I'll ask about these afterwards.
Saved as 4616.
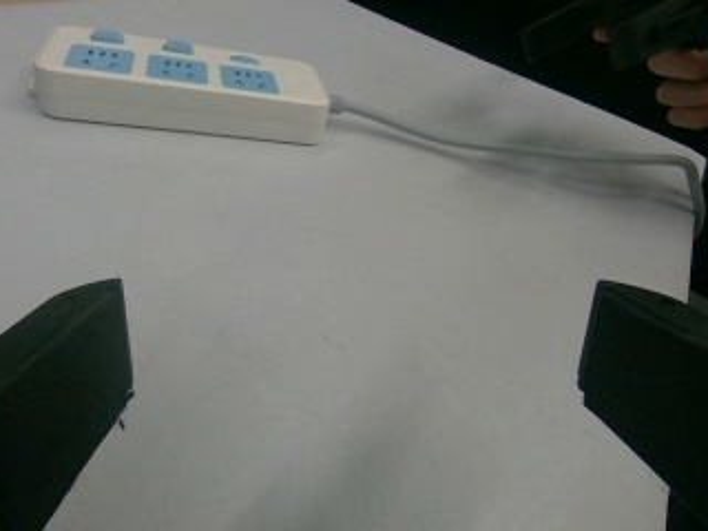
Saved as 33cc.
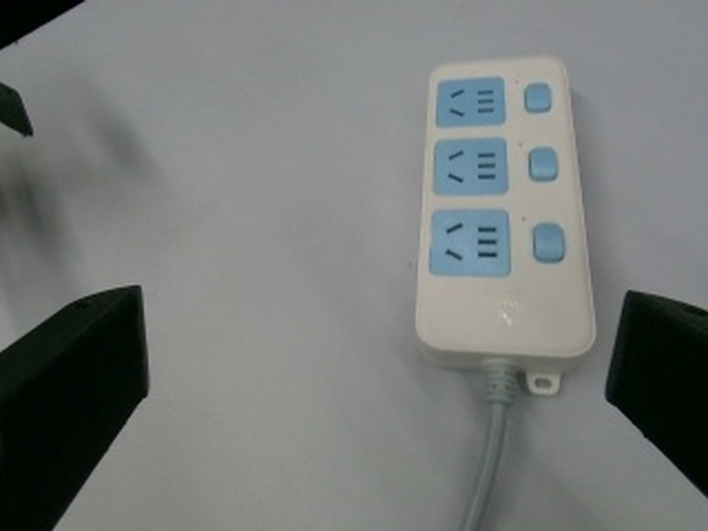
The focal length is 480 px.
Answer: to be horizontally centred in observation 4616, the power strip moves right.
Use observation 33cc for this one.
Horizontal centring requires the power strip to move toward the left.
